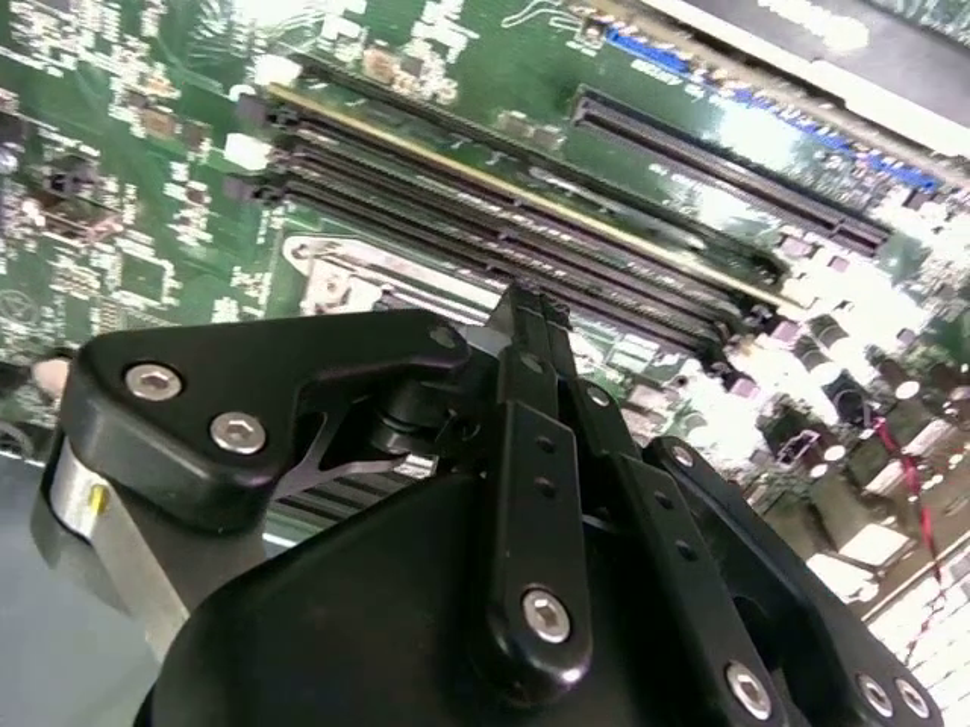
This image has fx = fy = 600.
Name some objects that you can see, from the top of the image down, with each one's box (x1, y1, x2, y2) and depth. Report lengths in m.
green circuit board: [0, 0, 970, 398], 0.178 m
red wire: [873, 418, 946, 666], 0.189 m

